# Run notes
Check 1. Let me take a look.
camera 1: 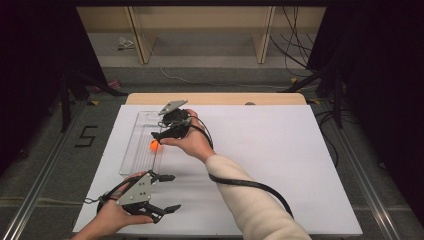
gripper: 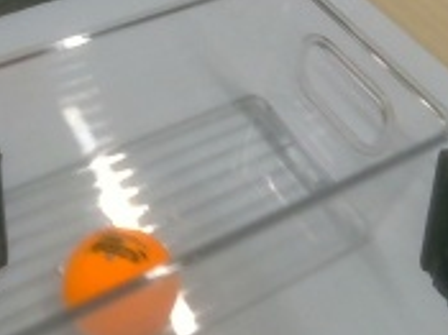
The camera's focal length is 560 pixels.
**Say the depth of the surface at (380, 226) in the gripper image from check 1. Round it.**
Close to 10 inches.

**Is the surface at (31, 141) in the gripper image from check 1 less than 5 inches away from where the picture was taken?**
no

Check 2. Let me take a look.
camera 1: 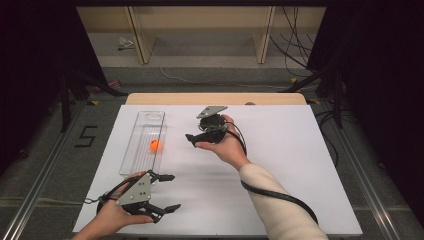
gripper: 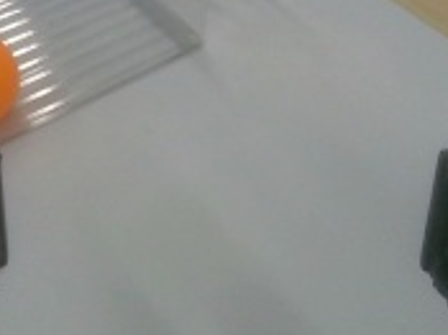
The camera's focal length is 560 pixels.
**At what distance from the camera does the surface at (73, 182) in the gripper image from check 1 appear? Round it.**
The surface at (73, 182) in the gripper image from check 1 sits about 10 inches away.

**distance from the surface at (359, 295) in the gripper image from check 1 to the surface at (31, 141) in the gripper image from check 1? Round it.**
6 inches or so.

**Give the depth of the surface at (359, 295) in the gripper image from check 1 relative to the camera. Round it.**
About 9 inches.

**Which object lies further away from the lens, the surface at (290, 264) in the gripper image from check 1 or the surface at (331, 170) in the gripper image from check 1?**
I'd go with the surface at (331, 170) in the gripper image from check 1.

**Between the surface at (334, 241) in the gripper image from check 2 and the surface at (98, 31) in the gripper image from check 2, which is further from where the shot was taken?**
I'd go with the surface at (98, 31) in the gripper image from check 2.

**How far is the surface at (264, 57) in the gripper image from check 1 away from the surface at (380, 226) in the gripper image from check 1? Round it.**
Looks like 4 inches.

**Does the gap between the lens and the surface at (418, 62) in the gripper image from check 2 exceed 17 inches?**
no

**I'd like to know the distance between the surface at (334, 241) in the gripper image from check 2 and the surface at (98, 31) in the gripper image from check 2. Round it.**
Around 6 inches, point to point.

